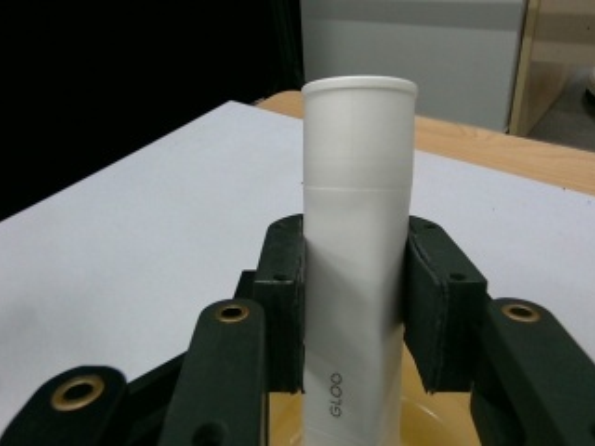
Tell me the distance from the viewpoint to the white glue stick at pixel (356, 214). Answer in m. Digits only. 0.084
Tell me the distance from the viewpoint to the spot at pixel (188, 145). Answer in m. Digits only. 0.458
Tell me the distance from the viewpoint to the spot at pixel (229, 104). Answer in m. Digits only. 0.529
